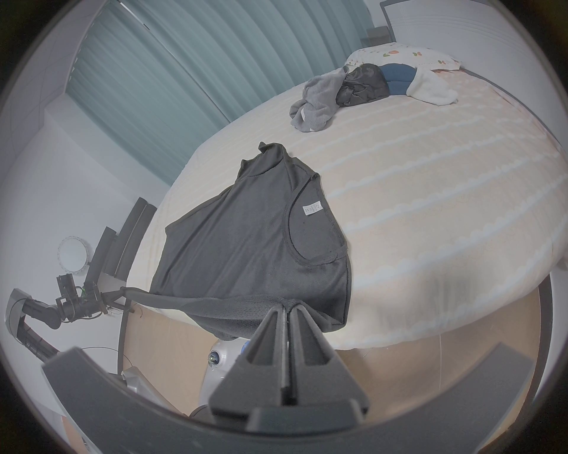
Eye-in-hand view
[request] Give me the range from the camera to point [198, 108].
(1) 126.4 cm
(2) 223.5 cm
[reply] (1)
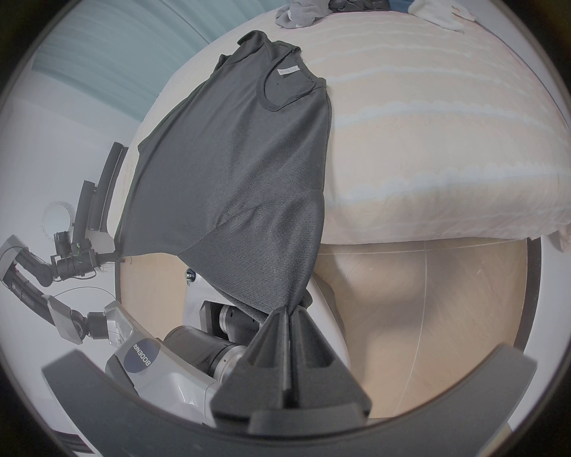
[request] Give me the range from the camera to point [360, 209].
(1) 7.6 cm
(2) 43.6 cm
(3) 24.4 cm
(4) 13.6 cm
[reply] (4)
